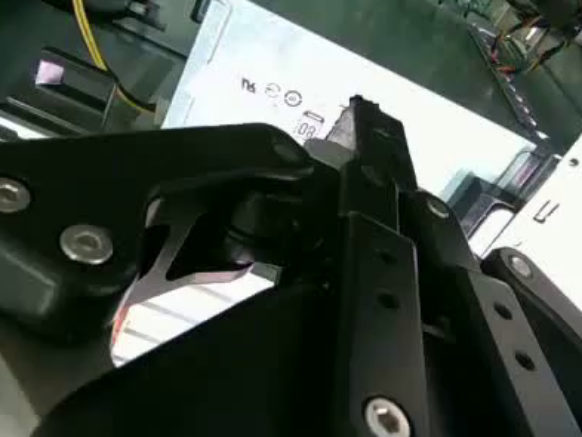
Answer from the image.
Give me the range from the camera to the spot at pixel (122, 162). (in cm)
9.5

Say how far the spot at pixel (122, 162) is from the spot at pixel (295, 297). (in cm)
3.5

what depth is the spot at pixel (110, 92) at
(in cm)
22.8

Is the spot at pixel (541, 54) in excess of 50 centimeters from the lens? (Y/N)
N

